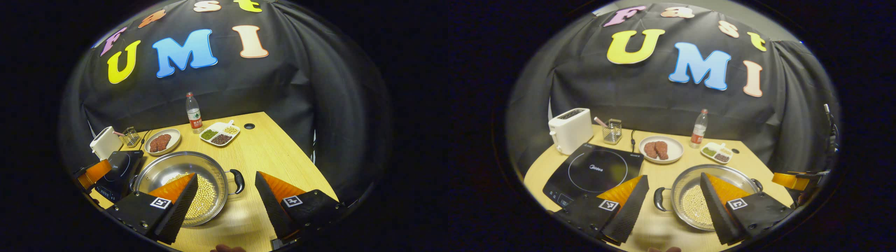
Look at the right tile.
The wide steel pot at pixel (686, 180) lies at roughly 32.4 cm from the camera.
The range from the camera to pixel (744, 184) is 29.3 cm.
Of the pair the black induction cooktop at pixel (595, 172) and pixel (728, 55), the one farther out is pixel (728, 55).
